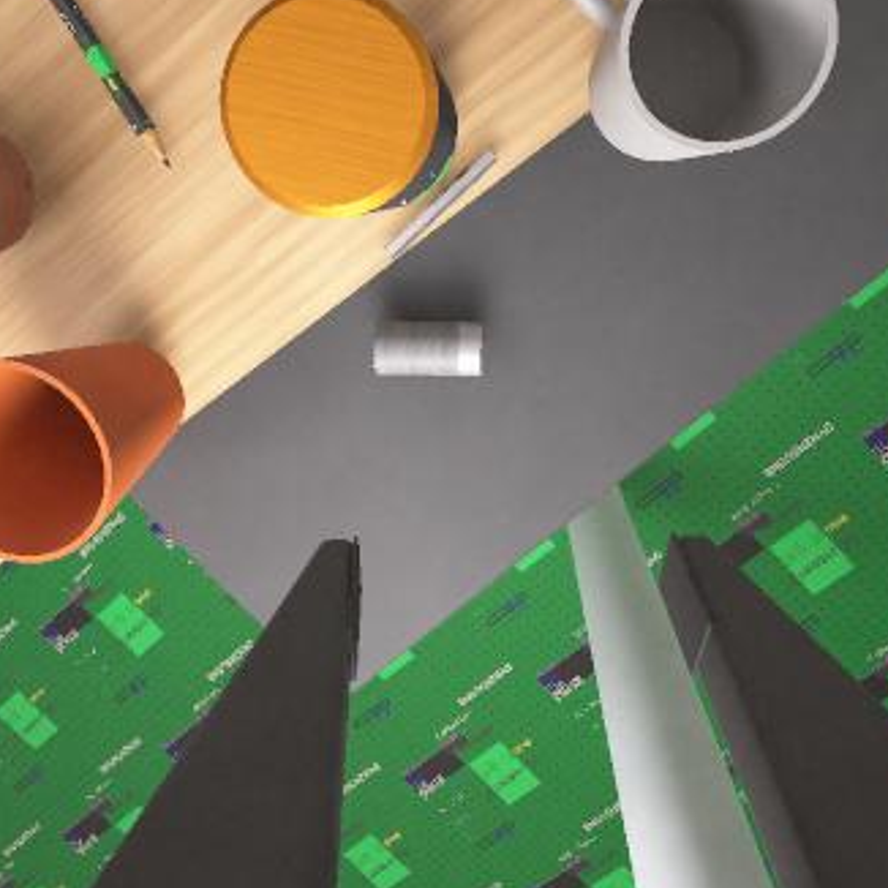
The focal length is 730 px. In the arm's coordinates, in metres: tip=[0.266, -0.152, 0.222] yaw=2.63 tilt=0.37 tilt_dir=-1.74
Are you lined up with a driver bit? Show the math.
Driver bit: at (439, 202)
Where the gripper would land: (506, 320)
Gap right in the picture ~ -0.032 m
Gap up in the picture ~ 0.057 m
Picture right, in the arm's axes = (cos(yaw), sin(yaw)) = (cos(2.63), sin(2.63)) = (-0.872, 0.490)
Picture up, in the arm's axes = (-sin(yaw), cos(yaw)) = (-0.490, -0.872)
Move = gap right * picture right + gap up * picture up = -0.032 * (-0.872, 0.490) + 0.057 * (-0.490, -0.872) = (0.000, -0.065) m
Target = tip + move = (0.266, -0.152) + (0.000, -0.065) = (0.266, -0.217) m
Length of the move = sqrt(0.000**2 + (-0.065)**2) = 0.065 m
Lined up (within 0.02 m)? 0.065 >= 0.02, so no
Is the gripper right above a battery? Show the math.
Battery: at (429, 347)
Where the gripper would land: (506, 320)
Gap right in the picture ~ -0.035 m
Gap up in the picture ~ -0.008 m
Picture right, in the arm's axes = (cos(yaw), sin(yaw)) = (cos(2.63), sin(2.63)) = (-0.872, 0.490)
Picture up, in the arm's axes = (-sin(yaw), cos(yaw)) = (-0.490, -0.872)
Move = gap right * picture right + gap up * picture up = -0.035 * (-0.872, 0.490) + (-0.008) * (-0.490, -0.872) = (0.034, -0.010) m
Target = tip + move = (0.266, -0.152) + (0.034, -0.010) = (0.300, -0.162) m
Length of the move = sqrt(0.034**2 + (-0.010)**2) = 0.035 m
Lined up (within 0.02 m)? 0.035 >= 0.02, so no
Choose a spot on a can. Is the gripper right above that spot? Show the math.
Can: at (336, 104)
Where the gripper would land: (506, 320)
Gap right in the picture ~ -0.056 m
Gap up in the picture ~ 0.090 m
Picture right, in the arm's axes = (cos(yaw), sin(yaw)) = (cos(2.63), sin(2.63)) = (-0.872, 0.490)
Picture up, in the arm's axes = (-sin(yaw), cos(yaw)) = (-0.490, -0.872)
Move = gap right * picture right + gap up * picture up = -0.056 * (-0.872, 0.490) + 0.090 * (-0.490, -0.872) = (0.005, -0.106) m
Target = tip + move = (0.266, -0.152) + (0.005, -0.106) = (0.271, -0.258) m
Length of the move = sqrt(0.005**2 + (-0.106)**2) = 0.106 m
Lined up (within 0.02 m)? 0.106 >= 0.02, so no
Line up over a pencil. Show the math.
Pencil: at (74, 17)
Where the gripper would land: (506, 320)
Gap right in the picture ~ -0.202 m
Gap up in the picture ~ 0.143 m
Picture right, in the arm's axes = (cos(yaw), sin(yaw)) = (cos(2.63), sin(2.63)) = (-0.872, 0.490)
Picture up, in the arm's axes = (-sin(yaw), cos(yaw)) = (-0.490, -0.872)
Move = gap right * picture right + gap up * picture up = -0.202 * (-0.872, 0.490) + 0.143 * (-0.490, -0.872) = (0.106, -0.224) m
Target = tip + move = (0.266, -0.152) + (0.106, -0.224) = (0.372, -0.376) m
Length of the move = sqrt(0.106**2 + (-0.224)**2) = 0.248 m
Lined up to begin with (within 0.02 m)? 0.248 >= 0.02, so no
